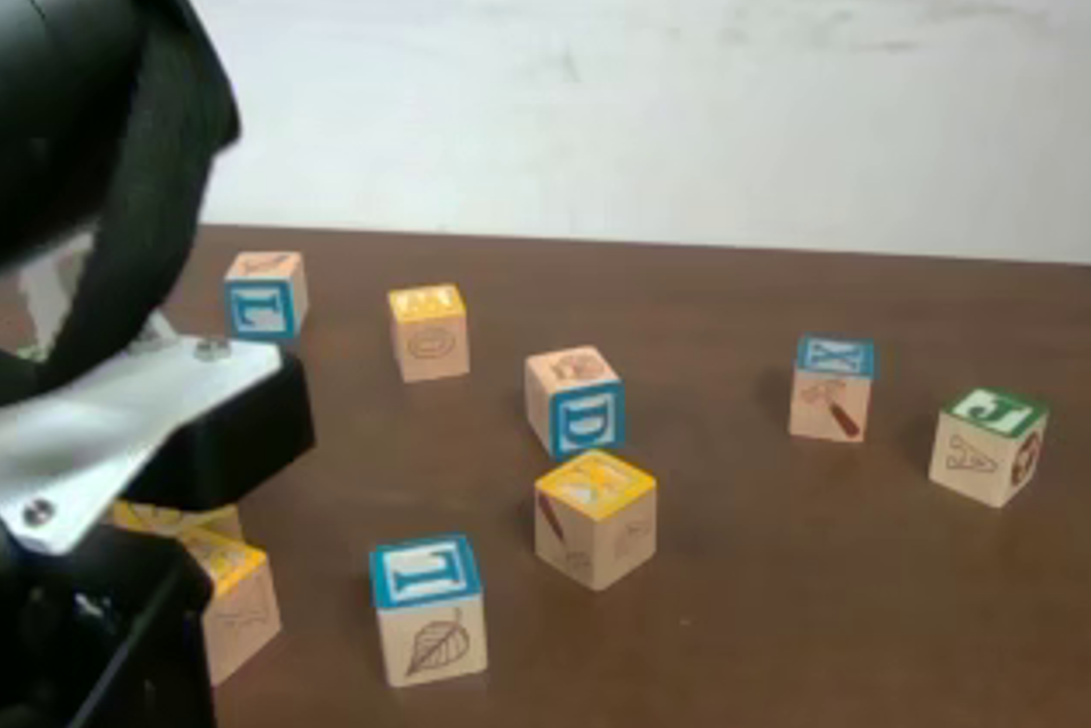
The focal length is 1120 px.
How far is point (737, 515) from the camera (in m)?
0.408
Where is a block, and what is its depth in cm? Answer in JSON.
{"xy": [599, 491], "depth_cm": 36.9}
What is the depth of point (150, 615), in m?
0.193
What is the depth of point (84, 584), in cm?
19.9
